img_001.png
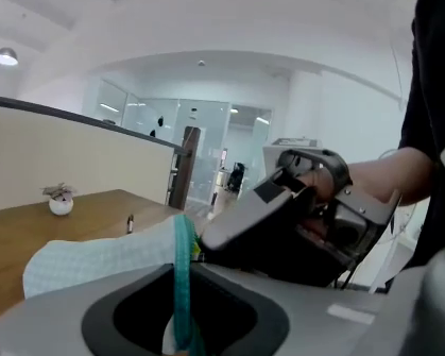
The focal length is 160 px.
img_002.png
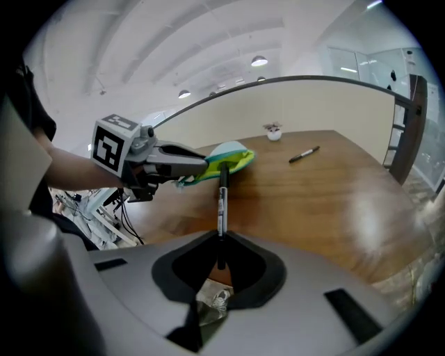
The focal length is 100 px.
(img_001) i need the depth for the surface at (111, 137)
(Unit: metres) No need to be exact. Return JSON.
{"value_m": 0.5}
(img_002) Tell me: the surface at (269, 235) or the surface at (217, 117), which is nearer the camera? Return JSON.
{"value": "surface at (269, 235)"}
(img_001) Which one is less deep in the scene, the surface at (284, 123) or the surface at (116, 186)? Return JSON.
{"value": "surface at (116, 186)"}
